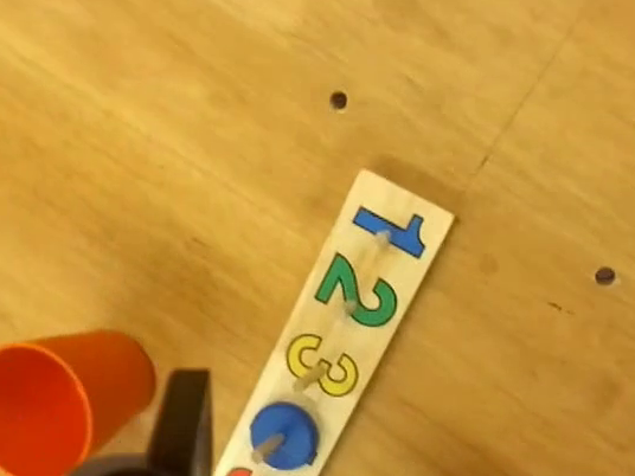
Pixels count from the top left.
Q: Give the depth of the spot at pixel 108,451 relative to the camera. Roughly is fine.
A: 53 centimeters
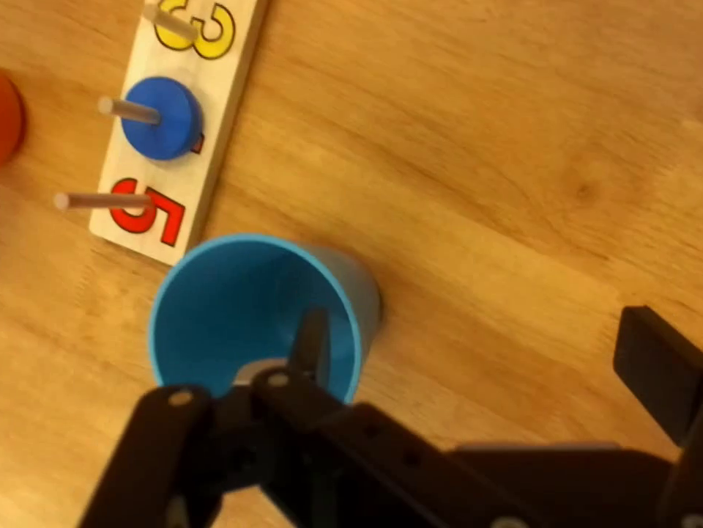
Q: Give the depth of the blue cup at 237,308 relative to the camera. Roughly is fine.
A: 24 centimeters
